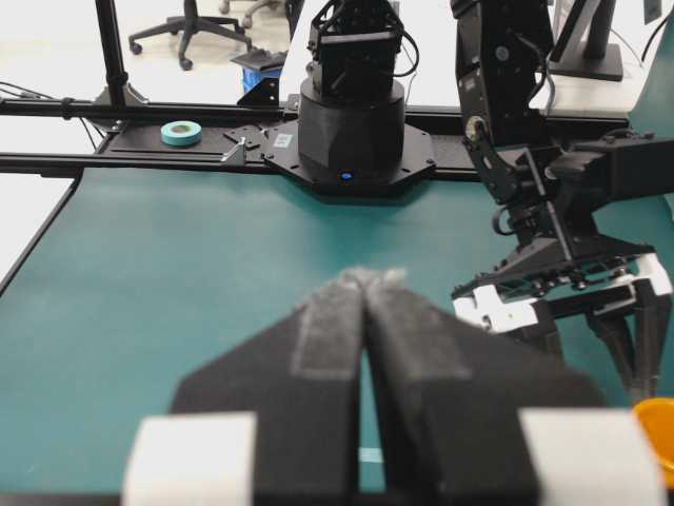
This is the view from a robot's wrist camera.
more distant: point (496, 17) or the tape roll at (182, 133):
tape roll at (182, 133)
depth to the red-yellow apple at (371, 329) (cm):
No red-yellow apple in this image.
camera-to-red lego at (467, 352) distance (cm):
Not in the image.
